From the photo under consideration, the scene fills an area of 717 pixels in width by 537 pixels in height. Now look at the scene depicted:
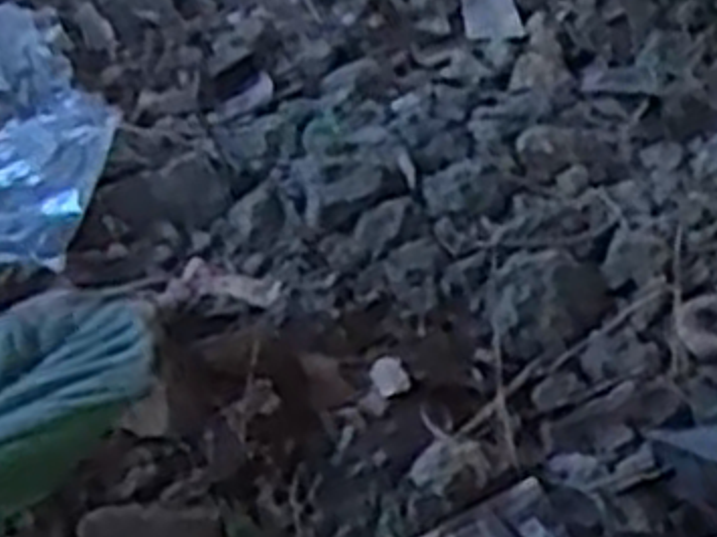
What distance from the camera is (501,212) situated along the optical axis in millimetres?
1229

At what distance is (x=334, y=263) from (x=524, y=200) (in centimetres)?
17.5

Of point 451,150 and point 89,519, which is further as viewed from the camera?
point 451,150

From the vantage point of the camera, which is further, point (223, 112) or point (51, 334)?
point (223, 112)

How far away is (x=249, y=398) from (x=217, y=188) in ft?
0.927

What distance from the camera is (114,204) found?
49.57 inches

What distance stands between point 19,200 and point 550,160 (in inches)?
18.27

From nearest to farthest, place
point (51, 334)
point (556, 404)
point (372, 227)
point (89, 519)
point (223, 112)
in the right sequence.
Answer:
point (51, 334), point (89, 519), point (556, 404), point (372, 227), point (223, 112)

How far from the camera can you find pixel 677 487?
98.8 cm

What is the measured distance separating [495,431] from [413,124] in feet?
1.303

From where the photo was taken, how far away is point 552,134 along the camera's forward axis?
131.8cm

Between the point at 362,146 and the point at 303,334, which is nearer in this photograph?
the point at 303,334

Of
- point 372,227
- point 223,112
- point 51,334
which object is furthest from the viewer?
point 223,112

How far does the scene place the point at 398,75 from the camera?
1.426m

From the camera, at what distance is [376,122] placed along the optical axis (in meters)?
1.360

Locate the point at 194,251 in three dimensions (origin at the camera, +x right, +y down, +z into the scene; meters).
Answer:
(-0.138, -0.015, 1.226)

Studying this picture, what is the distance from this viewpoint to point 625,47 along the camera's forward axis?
1.468 metres

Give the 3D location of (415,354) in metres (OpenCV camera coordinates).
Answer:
(0.043, 0.066, 1.119)

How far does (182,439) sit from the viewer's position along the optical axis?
1056 millimetres

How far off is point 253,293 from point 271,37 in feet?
1.360

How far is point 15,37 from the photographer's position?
4.941ft

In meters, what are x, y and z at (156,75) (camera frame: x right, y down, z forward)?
(-0.209, -0.199, 1.492)

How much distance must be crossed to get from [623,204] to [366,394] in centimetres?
30.3
